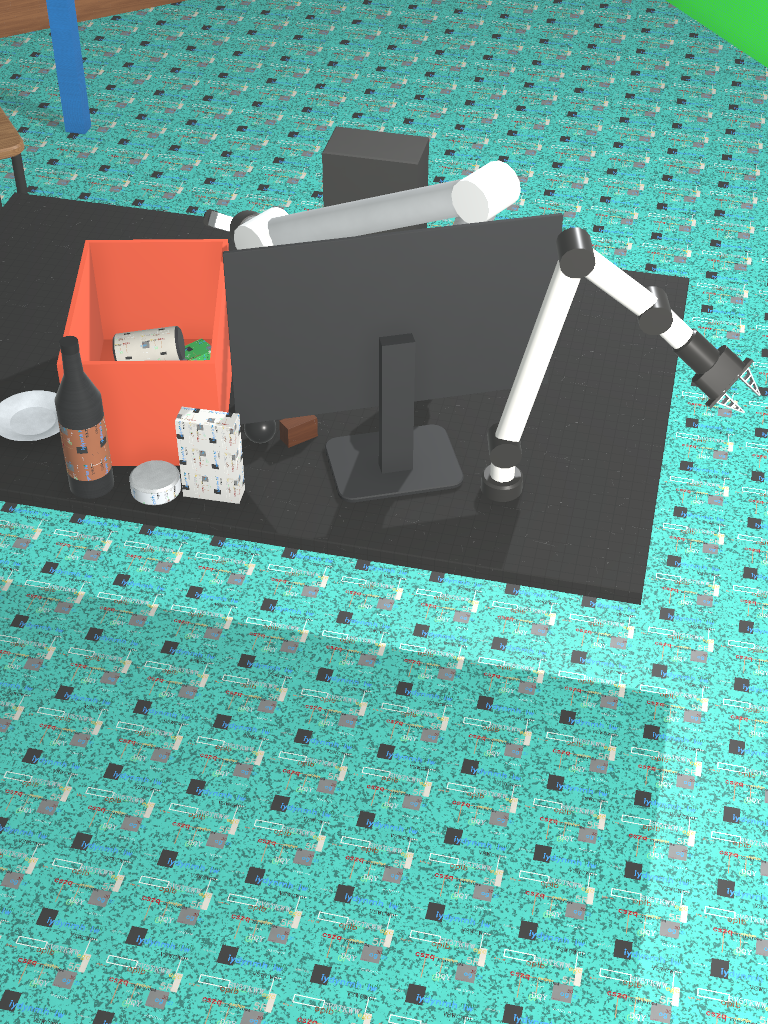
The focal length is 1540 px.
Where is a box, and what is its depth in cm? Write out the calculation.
Location: (210, 454)
Opposite edges: (179, 457), (241, 453)
Size in pixels = √((241 - 179)² + (457 - 453)²) = 62 px
Actual size ≈ 10.7 cm
Distance = focal length × actual size / size in pixels = 1540 × 10.7 / 62 = 265.8 cm
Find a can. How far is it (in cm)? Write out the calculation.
Location: (149, 345)
Opposite edges: (112, 343), (184, 343)
Size in pixels = 184 - 112 = 72 px
Actual size ≈ 13.1 cm
Distance = focal length × actual size / size in pixels = 1540 × 13.1 / 72 = 280.2 cm
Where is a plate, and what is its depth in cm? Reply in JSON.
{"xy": [29, 416], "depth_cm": 278.7}
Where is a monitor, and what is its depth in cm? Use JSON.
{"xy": [386, 336], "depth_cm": 250.2}
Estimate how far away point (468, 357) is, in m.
2.569
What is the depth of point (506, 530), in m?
2.572
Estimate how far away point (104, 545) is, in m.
3.637
